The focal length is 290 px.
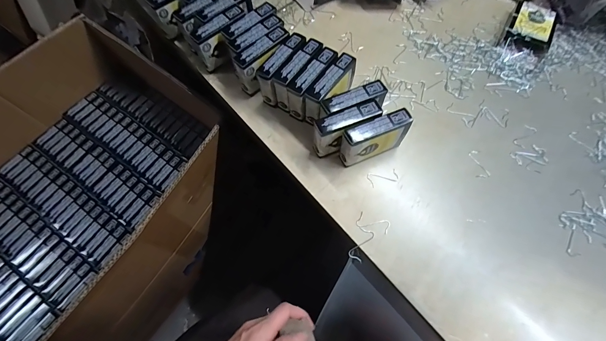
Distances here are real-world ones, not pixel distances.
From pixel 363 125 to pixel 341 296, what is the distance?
205 millimetres

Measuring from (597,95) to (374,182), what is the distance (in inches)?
12.73

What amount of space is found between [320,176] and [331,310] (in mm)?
161

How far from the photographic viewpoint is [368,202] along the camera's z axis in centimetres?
32.6

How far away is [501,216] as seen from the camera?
32.2 cm

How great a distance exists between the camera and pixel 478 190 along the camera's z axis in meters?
0.332

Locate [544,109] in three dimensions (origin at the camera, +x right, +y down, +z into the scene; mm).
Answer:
(306, -78, 370)

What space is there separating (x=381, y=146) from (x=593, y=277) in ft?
0.824

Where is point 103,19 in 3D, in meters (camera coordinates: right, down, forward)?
(-0.510, -0.386, 0.742)

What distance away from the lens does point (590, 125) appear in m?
0.362

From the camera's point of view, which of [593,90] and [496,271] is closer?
[496,271]

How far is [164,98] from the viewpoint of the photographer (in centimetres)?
56.3

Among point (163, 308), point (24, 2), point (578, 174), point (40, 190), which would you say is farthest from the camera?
point (24, 2)

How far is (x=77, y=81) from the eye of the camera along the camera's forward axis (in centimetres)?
59.0

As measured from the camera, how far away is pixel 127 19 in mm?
757

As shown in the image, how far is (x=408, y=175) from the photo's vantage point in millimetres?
339

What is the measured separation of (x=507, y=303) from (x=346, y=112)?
248mm

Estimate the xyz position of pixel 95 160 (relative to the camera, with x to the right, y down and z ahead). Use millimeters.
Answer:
(-379, -18, 531)

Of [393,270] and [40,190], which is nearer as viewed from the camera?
[393,270]

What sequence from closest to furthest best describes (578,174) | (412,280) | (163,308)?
(412,280), (578,174), (163,308)

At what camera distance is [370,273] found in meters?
0.315

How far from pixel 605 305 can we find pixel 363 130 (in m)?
0.293

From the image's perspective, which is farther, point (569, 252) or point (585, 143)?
point (585, 143)
